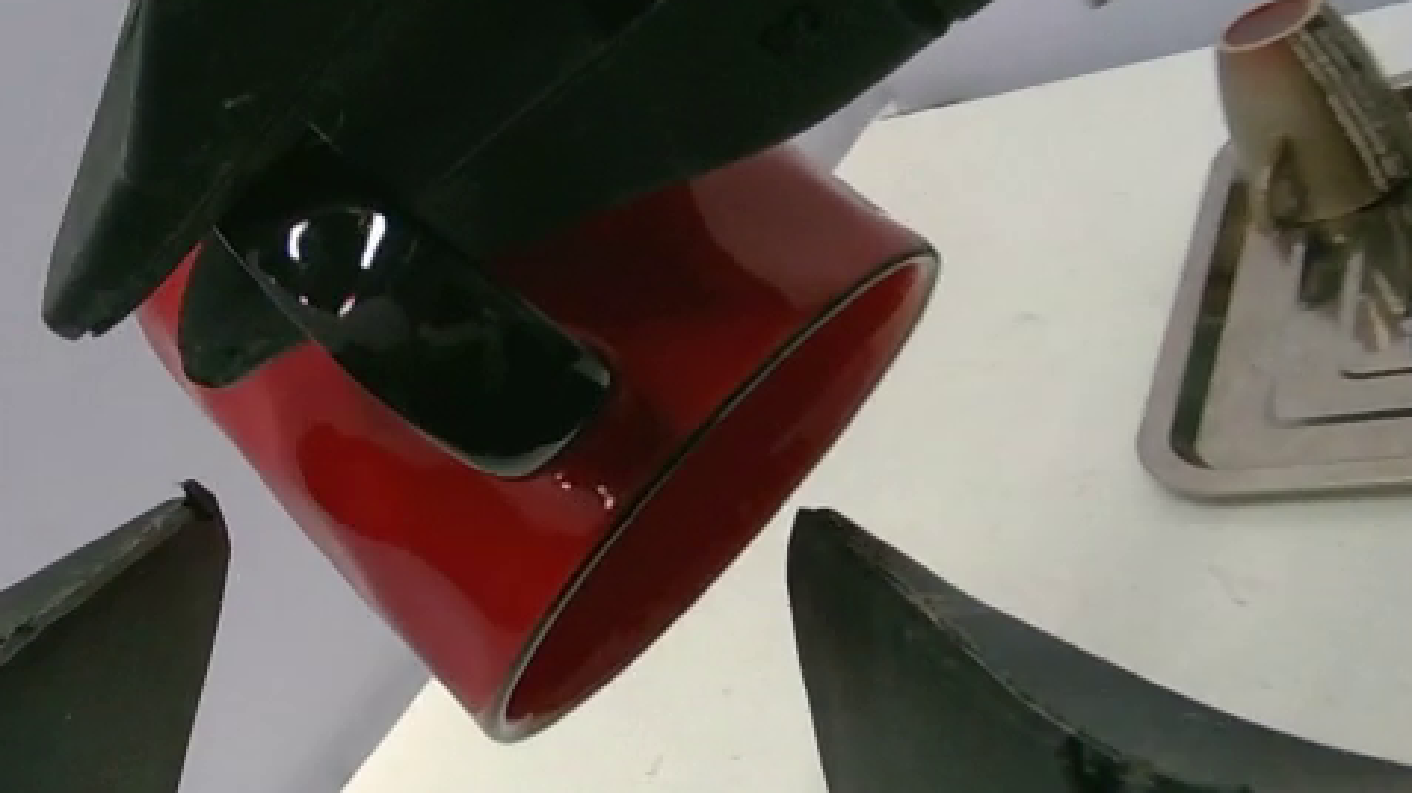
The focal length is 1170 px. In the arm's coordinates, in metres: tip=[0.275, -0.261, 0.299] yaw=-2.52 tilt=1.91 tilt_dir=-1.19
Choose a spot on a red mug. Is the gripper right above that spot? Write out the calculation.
Red mug: at (744, 294)
Spot straight below the gripper: (499, 528)
Error right in the picture ≈ 0.043 m
Error up in the picture ≈ -0.009 m, ignoring height (the point only appears above the landing spot because of the viewpoint)
Picture right, in the arm's axes = (cos(yaw), sin(yaw)) = (cos(-2.52), sin(-2.52)) = (-0.813, -0.582)
Picture up, in the arm's axes = (-sin(yaw), cos(yaw)) = (0.582, -0.813)
Move = error right · picture right + error up · picture up = 0.043 · (-0.813, -0.582) + (-0.009) · (0.582, -0.813) = (-0.040, -0.018) m
Goal = tip + move = (0.275, -0.261) + (-0.040, -0.018) = (0.235, -0.279) m
Distance to move = √((-0.040)² + (-0.018)²) = 0.044 m
Lined up (within 0.02 m)? 0.044 ≥ 0.02, so no
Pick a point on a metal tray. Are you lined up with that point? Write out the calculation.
Metal tray: at (1286, 395)
Spot straight below the gripper: (499, 528)
Error right in the picture ≈ 0.170 m
Error up in the picture ≈ 0.288 m
Picture right, in the arm's axes = (cos(yaw), sin(yaw)) = (cos(-2.52), sin(-2.52)) = (-0.813, -0.582)
Picture up, in the arm's axes = (-sin(yaw), cos(yaw)) = (0.582, -0.813)
Move = error right · picture right + error up · picture up = 0.170 · (-0.813, -0.582) + 0.288 · (0.582, -0.813) = (0.029, -0.333) m
Goal = tip + move = (0.275, -0.261) + (0.029, -0.333) = (0.304, -0.594) m
Distance to move = √(0.029² + (-0.333)²) = 0.334 m
Lined up (within 0.02 m)? 0.334 ≥ 0.02, so no
